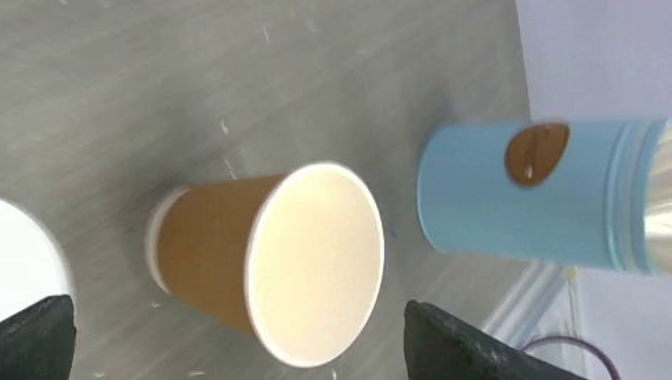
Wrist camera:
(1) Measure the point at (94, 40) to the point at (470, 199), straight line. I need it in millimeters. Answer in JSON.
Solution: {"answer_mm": 292}
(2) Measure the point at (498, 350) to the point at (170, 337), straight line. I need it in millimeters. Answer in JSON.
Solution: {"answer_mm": 233}
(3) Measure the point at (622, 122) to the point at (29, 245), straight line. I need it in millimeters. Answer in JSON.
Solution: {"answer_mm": 369}
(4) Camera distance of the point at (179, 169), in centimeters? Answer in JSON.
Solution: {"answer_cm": 30.6}
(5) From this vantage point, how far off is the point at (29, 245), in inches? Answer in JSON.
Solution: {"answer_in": 8.6}
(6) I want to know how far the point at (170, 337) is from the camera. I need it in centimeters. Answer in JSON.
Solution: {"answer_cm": 30.5}
